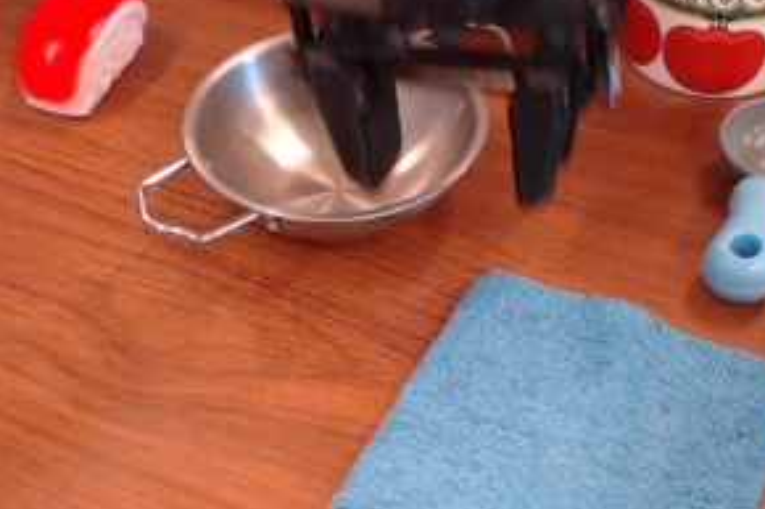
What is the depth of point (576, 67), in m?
0.460
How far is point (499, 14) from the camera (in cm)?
45.1
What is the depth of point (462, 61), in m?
0.472
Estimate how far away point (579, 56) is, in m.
0.464
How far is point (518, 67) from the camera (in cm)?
46.6
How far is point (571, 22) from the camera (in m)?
0.448
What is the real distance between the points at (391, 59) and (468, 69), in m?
0.024
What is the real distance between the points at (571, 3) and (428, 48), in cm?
4.7
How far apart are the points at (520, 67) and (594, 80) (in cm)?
2.2
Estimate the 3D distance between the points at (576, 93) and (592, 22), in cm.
2.5
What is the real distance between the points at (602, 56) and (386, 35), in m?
0.066
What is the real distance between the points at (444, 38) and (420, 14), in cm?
2.5
